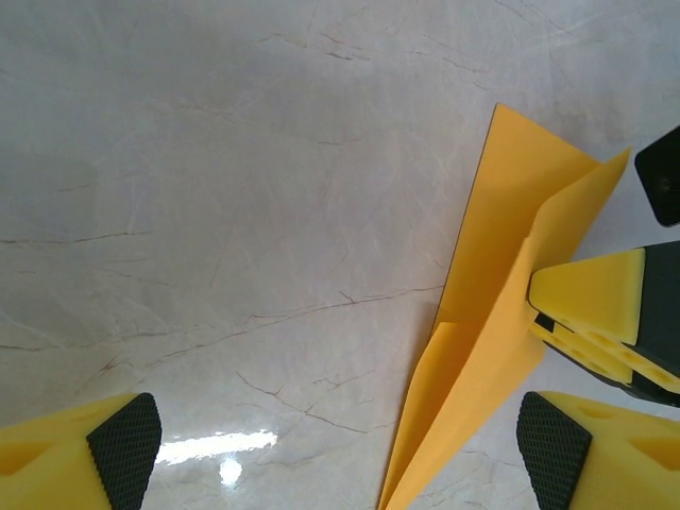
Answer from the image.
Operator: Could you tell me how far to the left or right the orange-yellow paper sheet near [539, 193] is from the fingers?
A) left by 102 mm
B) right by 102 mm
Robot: B
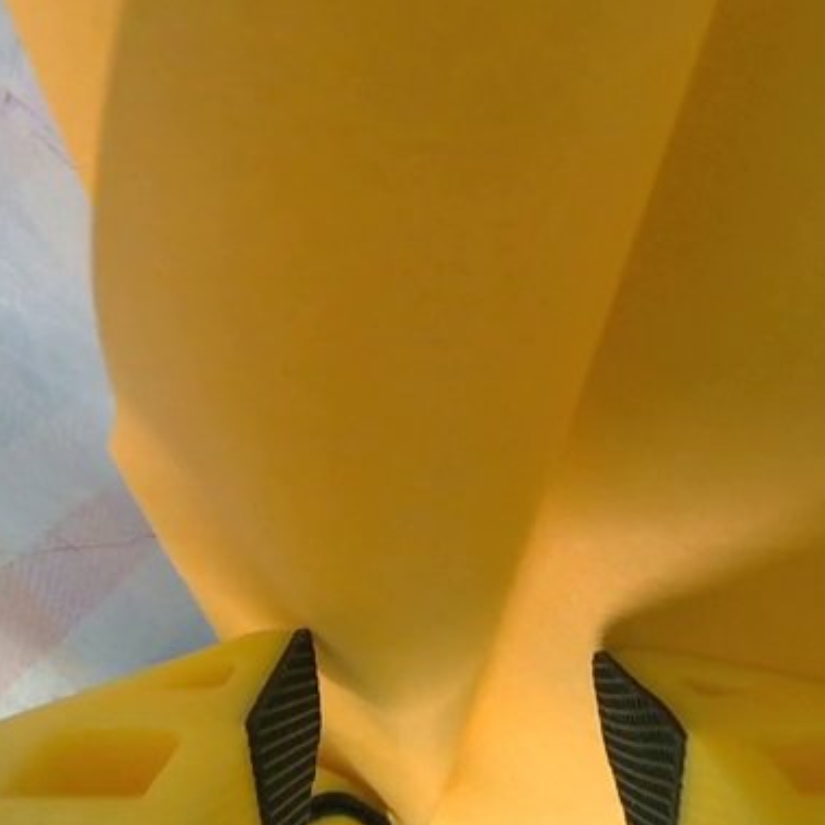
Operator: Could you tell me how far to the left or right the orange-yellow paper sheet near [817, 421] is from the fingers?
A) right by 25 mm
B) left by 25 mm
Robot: A
